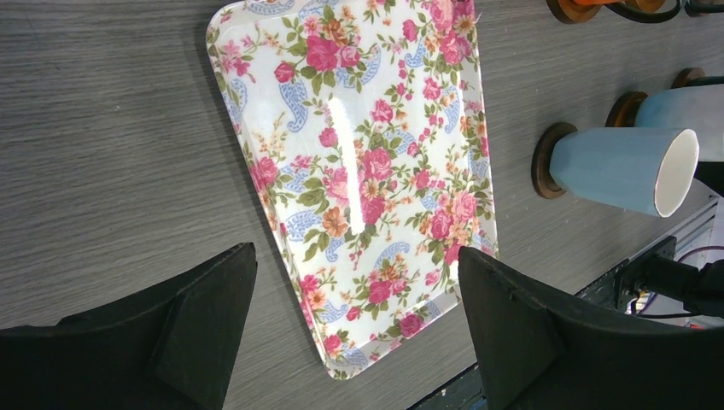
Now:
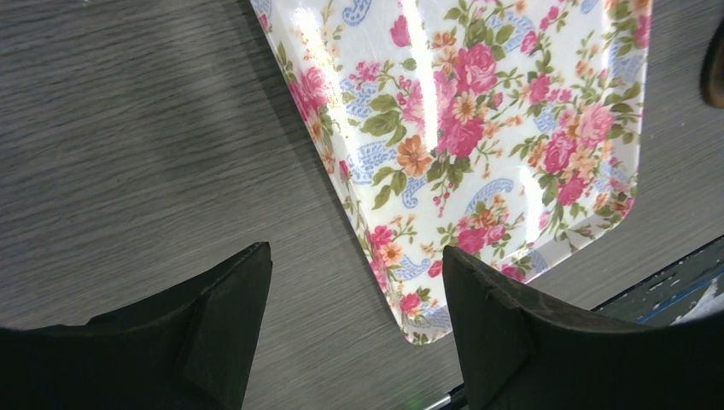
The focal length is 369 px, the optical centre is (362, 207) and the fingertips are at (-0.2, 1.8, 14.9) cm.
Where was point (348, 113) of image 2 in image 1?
[287, 189]
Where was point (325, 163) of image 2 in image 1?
[270, 223]
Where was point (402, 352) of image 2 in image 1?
[326, 392]
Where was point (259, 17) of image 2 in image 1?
[234, 125]
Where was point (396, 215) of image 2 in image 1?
[321, 267]
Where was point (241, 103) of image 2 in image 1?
[211, 178]
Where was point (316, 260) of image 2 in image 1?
[256, 302]
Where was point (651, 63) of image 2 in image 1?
[496, 166]
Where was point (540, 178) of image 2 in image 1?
[429, 243]
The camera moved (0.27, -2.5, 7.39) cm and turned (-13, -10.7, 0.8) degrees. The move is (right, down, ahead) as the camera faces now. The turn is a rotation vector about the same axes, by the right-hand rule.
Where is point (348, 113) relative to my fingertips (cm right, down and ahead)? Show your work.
Same point in image 1: (287, 189)
Lens distortion: small
Without the rotation = (287, 189) rotated by (13, 10.7, -0.8) degrees = (355, 104)
Shift in y = 104 - 113 = -9 px, too small to triangulate
Estimated depth ~ 18.7 cm
Right of the camera = (x - centre x) * depth / focal length = (348 - 362) * 18.7 / 369 = -0.7 cm
Down from the camera = (y - centre y) * depth / focal length = (113 - 207) * 18.7 / 369 = -4.8 cm
Offset = (right, down, depth) - fingertips = (-0.7, -4.8, 18.7) - (-0.2, 1.8, 14.9) = (-0.5, -6.6, 3.8) cm
If I closed now, would that point be between the fingertips? no
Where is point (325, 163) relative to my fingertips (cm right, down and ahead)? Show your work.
Same point in image 1: (270, 223)
Lens distortion: small
Without the rotation = (270, 223) rotated by (13, 10.7, -0.8) degrees = (340, 140)
Shift in y = 140 - 163 = -23 px
Pixels from centre = 140 - 207 = -67 px
Depth = (focal length * move down - pixels from centre * move ahead) / shift = (369 * (-2.5) - (-67) * 7.39) / (-23) = (-922.5 - (-495.13)) / (-23) = -427.37 / (-23) = 18.6 cm
Right of the camera = (x - centre x) * depth / focal length = (325 - 362) * 18.6 / 369 = -1.9 cm
Down from the camera = (y - centre y) * depth / focal length = (163 - 207) * 18.6 / 369 = -2.2 cm
Offset = (right, down, depth) - fingertips = (-1.9, -2.2, 18.6) - (-0.2, 1.8, 14.9) = (-1.7, -4.0, 3.7) cm
If I closed now, would that point be between the fingertips? no
